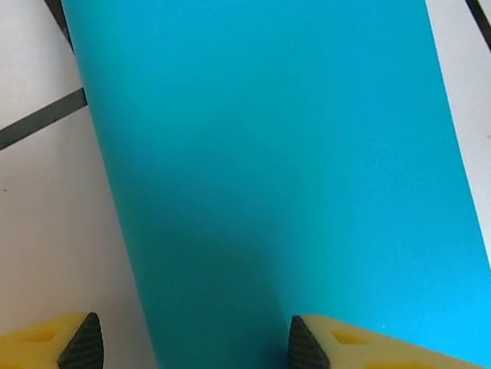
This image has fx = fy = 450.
For the fingers to point straight at the cyan sheet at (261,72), how much horizontal and vertical travel is needed? No need to be exact.
right by 2 cm, up by 5 cm
How far away along the pointing direction is the cyan sheet from the gripper fingertips? No need to be exact.
4 cm
